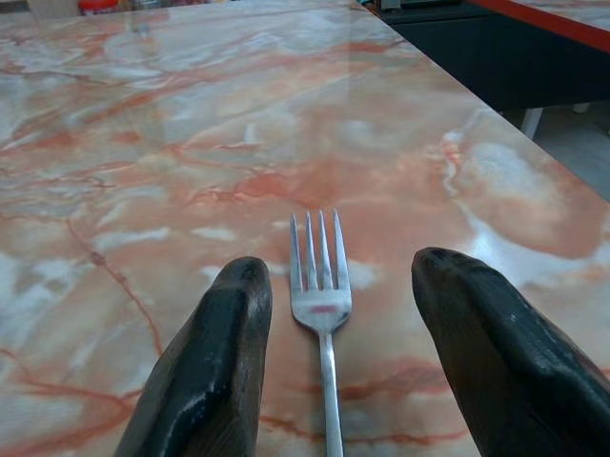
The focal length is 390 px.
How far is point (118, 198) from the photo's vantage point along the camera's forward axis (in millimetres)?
217

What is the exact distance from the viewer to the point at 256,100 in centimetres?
31.4

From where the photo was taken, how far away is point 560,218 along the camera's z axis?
17.4 cm

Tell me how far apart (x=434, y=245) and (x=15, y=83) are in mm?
455

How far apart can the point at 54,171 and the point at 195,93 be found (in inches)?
5.37

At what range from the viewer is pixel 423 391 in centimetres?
11.7

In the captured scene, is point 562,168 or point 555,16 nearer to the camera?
point 562,168

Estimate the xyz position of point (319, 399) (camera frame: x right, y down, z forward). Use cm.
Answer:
(0.4, 5.3, 11.9)

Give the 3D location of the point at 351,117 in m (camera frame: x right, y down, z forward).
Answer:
(0.032, -0.076, 0.275)

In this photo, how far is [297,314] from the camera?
141 millimetres

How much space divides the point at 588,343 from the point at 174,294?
0.148 meters

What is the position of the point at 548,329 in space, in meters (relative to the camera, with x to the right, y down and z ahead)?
(0.040, 0.017, 0.063)

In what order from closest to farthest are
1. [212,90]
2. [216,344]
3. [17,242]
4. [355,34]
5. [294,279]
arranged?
[216,344], [294,279], [17,242], [212,90], [355,34]

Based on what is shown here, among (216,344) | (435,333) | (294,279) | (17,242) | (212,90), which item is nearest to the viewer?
(216,344)

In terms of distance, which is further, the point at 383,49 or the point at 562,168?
the point at 383,49

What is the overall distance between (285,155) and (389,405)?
0.161m

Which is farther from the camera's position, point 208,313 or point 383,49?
point 383,49

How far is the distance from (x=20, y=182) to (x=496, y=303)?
27.3 cm

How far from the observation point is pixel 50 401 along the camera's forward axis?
126 mm

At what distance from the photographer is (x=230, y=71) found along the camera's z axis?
0.376 metres

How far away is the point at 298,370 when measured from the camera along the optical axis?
12.6cm

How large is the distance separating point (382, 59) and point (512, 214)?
0.249 meters

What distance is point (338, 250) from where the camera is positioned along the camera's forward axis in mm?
164
